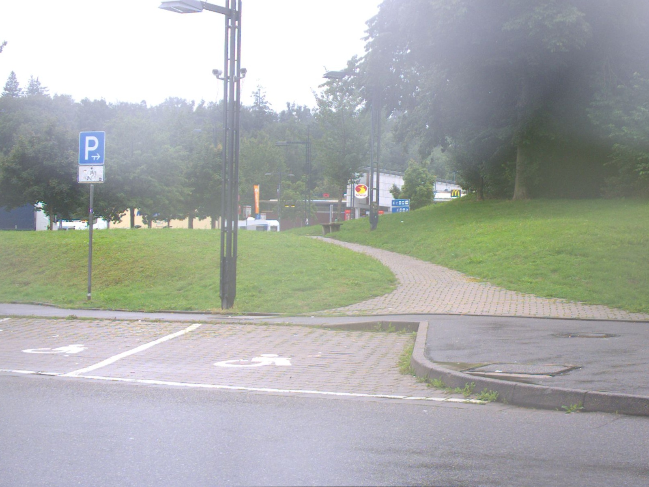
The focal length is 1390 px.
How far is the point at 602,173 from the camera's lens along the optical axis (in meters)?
48.9

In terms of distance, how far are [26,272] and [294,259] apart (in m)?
6.39

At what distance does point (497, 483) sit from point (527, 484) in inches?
9.7

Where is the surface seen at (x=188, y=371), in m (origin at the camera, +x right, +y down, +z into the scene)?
(-1.47, 1.38, 15.03)

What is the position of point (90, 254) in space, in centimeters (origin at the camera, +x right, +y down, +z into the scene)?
(-504, 24, 3005)

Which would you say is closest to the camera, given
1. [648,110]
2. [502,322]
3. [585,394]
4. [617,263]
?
[585,394]

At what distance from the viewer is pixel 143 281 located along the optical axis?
90.5ft

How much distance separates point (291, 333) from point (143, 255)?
34.5ft

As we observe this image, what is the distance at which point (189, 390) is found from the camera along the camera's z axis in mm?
13432

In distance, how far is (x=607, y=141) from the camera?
159 feet

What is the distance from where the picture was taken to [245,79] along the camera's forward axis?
23269 mm

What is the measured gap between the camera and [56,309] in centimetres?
2433

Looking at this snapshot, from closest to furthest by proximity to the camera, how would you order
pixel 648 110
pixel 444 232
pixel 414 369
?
pixel 414 369, pixel 444 232, pixel 648 110

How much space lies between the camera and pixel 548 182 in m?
49.5

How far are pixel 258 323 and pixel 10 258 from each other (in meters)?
12.2

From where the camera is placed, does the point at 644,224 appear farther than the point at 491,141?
No

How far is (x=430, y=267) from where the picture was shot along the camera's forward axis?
3023 cm

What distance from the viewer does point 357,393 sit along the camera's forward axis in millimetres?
13015

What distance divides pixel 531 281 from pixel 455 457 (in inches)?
675

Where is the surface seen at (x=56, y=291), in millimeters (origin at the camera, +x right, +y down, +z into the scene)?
(-5383, 953, 27990)

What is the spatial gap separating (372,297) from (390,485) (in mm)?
15730

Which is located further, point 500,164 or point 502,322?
point 500,164

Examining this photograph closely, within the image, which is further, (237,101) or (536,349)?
(237,101)
